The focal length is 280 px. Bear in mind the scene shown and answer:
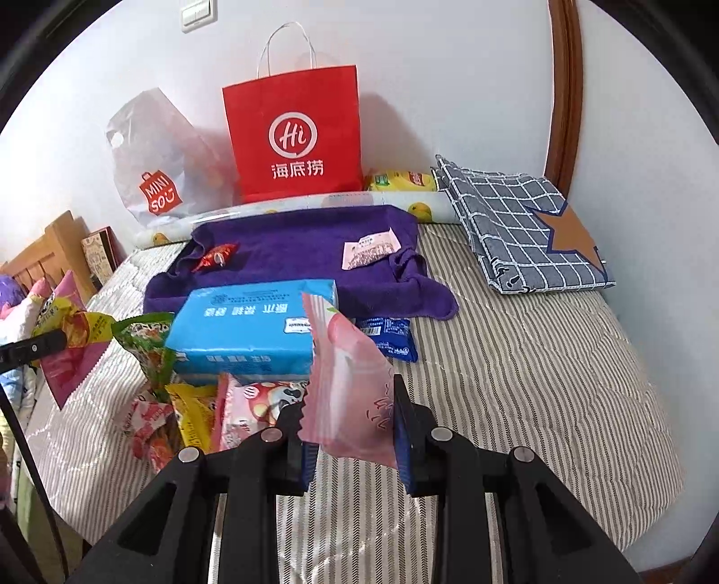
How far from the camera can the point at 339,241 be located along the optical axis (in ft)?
1.312

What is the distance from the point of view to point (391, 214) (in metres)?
0.402

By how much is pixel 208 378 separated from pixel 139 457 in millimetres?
110

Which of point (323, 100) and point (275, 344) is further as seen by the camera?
point (323, 100)

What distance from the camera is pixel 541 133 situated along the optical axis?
43.3 centimetres

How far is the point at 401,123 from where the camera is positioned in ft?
1.542

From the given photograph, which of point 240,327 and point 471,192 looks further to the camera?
point 471,192

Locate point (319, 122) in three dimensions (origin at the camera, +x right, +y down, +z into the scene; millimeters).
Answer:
(-58, -308, 370)

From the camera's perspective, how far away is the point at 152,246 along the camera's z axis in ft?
1.486

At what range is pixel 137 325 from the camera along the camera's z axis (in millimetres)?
206

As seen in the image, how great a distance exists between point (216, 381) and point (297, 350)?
0.095 meters

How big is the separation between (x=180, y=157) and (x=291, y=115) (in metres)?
0.210

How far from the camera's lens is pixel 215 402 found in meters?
0.192

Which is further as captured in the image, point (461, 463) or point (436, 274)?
point (436, 274)

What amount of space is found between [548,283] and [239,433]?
375mm

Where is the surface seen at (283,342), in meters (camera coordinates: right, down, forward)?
(-0.053, 0.022, 0.201)

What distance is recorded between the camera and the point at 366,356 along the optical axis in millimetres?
93
